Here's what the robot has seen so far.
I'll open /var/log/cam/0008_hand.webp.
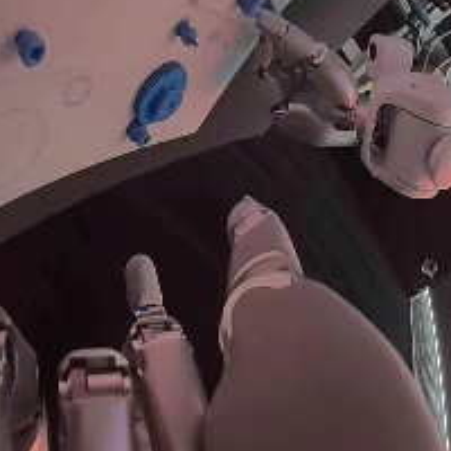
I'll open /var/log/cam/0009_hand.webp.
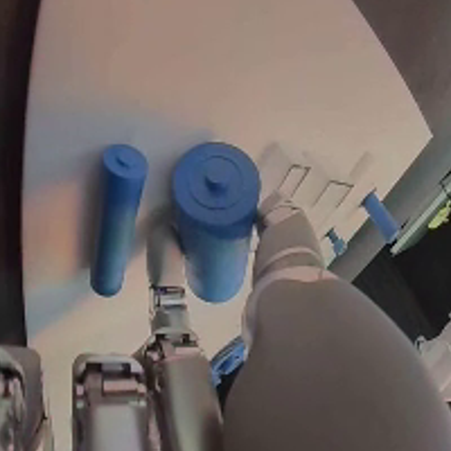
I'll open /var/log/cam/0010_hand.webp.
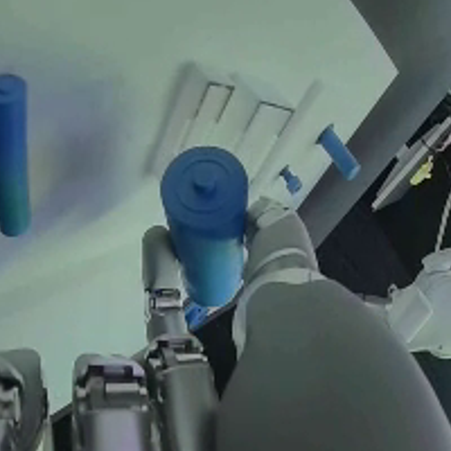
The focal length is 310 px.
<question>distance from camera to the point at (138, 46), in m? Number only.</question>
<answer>0.113</answer>
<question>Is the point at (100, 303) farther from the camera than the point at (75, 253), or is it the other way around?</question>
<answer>point at (100, 303)</answer>
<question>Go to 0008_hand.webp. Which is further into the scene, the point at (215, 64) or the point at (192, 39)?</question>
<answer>point at (215, 64)</answer>
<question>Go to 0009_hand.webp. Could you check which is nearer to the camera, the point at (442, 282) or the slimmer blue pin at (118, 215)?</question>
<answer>slimmer blue pin at (118, 215)</answer>
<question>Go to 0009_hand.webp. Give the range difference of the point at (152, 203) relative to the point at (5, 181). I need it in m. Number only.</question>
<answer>0.045</answer>
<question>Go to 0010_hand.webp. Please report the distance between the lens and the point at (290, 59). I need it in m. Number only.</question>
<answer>0.180</answer>
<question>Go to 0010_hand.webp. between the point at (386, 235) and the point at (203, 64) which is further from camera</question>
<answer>point at (386, 235)</answer>
